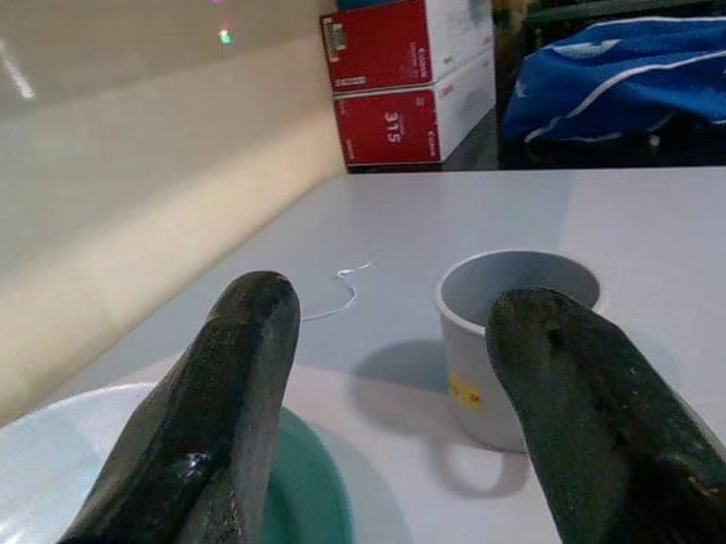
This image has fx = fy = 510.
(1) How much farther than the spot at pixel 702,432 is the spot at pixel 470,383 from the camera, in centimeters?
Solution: 19
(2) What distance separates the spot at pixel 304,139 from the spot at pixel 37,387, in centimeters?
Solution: 43
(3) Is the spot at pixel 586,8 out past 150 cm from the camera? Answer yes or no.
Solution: no
